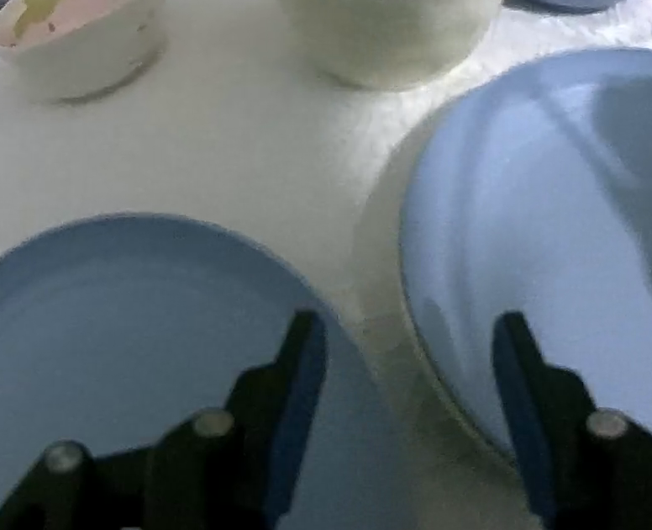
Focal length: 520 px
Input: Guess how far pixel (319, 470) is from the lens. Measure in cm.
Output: 14.0
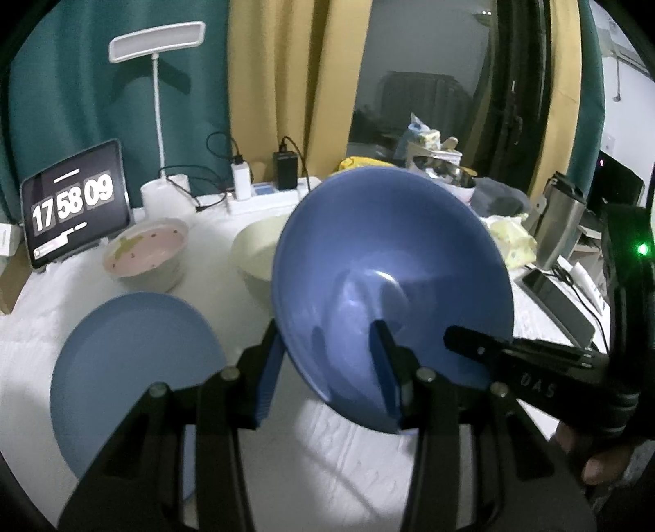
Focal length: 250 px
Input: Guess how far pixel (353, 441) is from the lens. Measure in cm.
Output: 15.4
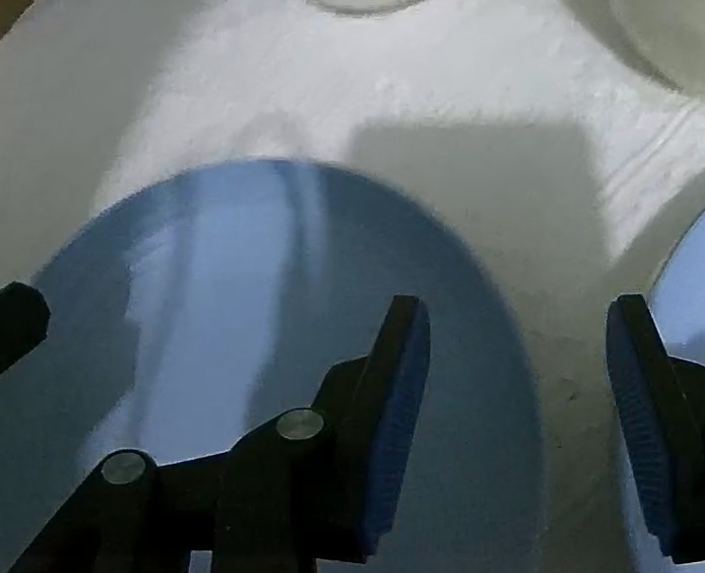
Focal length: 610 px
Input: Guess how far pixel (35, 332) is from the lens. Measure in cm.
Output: 16.0
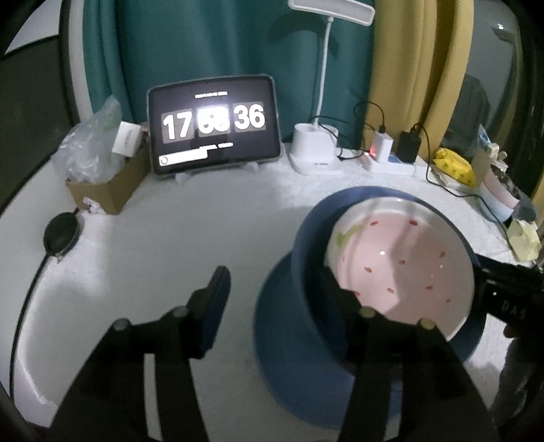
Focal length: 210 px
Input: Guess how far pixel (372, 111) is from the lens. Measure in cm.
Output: 39.0
